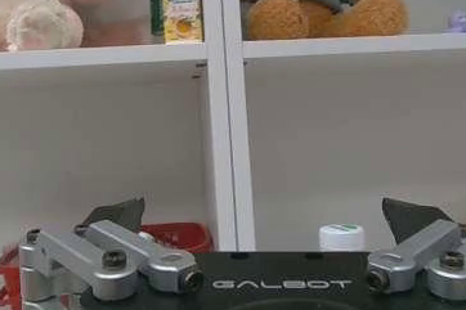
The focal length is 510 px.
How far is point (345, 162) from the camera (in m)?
0.800
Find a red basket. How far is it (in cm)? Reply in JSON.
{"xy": [184, 236], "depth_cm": 73.8}
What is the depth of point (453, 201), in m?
0.819
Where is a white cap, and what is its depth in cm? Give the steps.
Pixel: (339, 237)
Endpoints: (319, 237), (364, 237)
Span in pixels = 364 - 319 = 45 px
Actual span ≈ 3.2 cm
Distance = focal length · actual span / span in pixels = 510 · 3.2 / 45 = 36.3 cm
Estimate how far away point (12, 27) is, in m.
0.537
